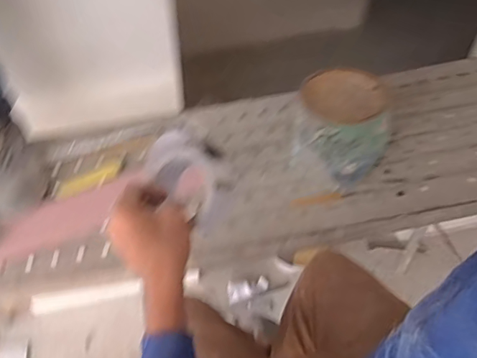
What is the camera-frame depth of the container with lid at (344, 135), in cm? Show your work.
Edges: (344, 68), (344, 187)
True span across the view ≈ 23.9 cm
Span in pixels = 187 - 68 = 119 px
Focal length ≈ 470 px
Distance from the camera = focal length * true span / span in pixels = 470 * 23.9 / 119 = 94.4 cm
